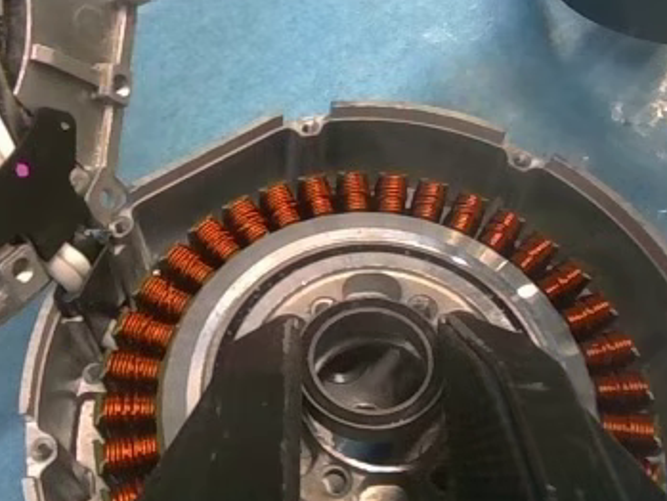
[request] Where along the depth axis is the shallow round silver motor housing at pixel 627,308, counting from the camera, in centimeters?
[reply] 11.4 cm
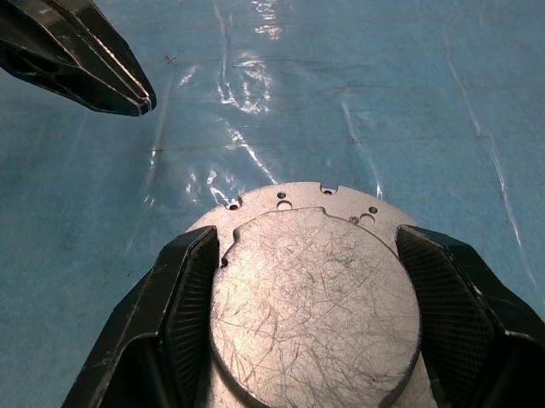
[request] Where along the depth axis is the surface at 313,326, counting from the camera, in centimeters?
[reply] 7.9 cm
